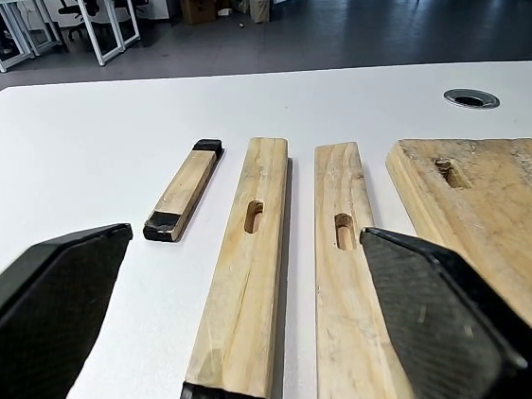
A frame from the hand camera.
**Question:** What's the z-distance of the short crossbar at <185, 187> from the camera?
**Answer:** Looks like 22.8 centimeters.

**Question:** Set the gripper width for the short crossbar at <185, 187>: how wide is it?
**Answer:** Somewhere near 2.8 centimeters.

